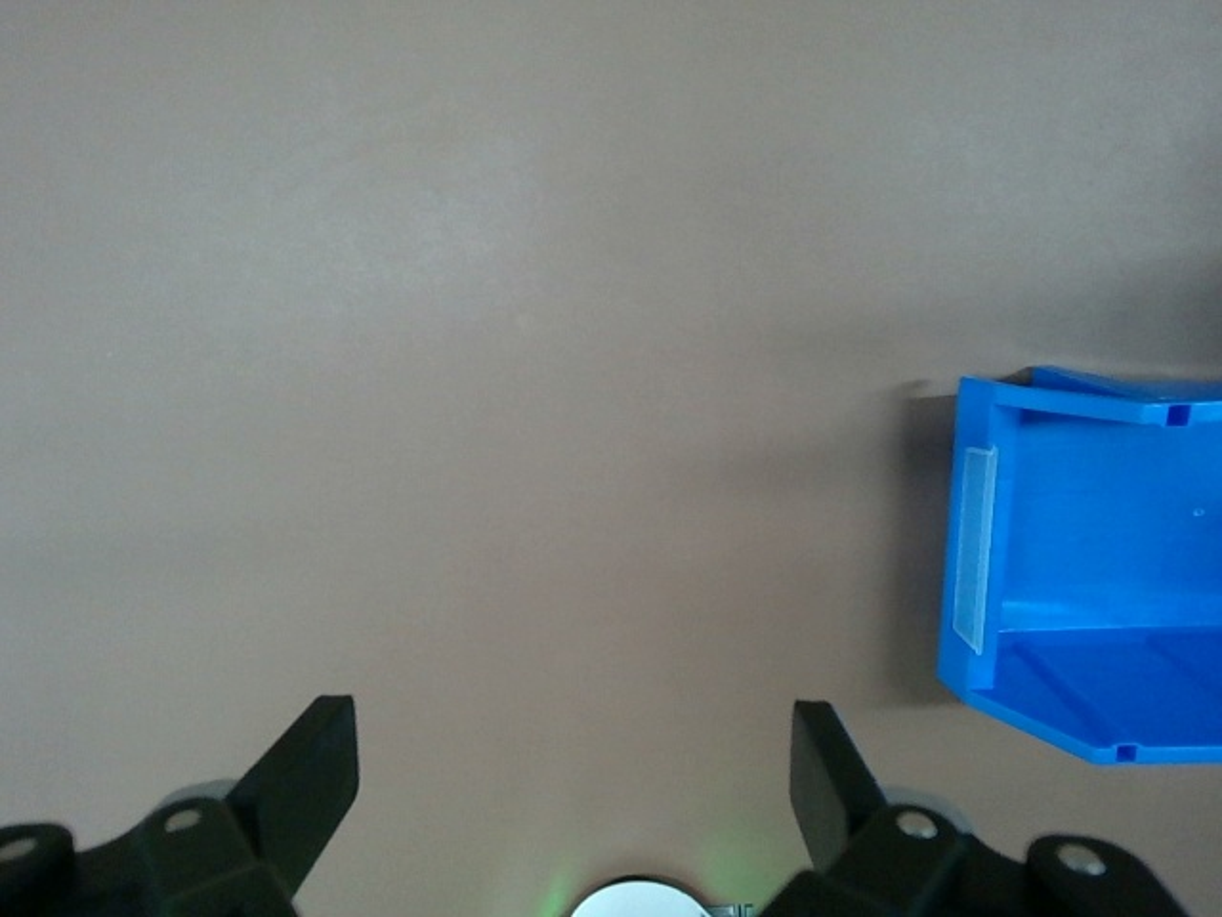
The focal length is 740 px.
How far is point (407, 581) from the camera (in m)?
0.621
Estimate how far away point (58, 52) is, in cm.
53.6
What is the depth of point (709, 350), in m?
0.569
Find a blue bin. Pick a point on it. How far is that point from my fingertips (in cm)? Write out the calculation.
Where the fingertips would meet: pixel (570, 746), depth ≈ 16.4 cm
Blue bin: pixel (1083, 545), depth ≈ 59.7 cm
Forward = object depth − fingertip depth = 59.7 − 16.4 = 43.3 cm
Right of the fingertips ≈ 39.0 cm
Down from the fingertips ≈ 0.2 cm
Distance = √(forward² + right² + down²) = √(43.3² + 39.0² + 0.2²) = 58.3 cm
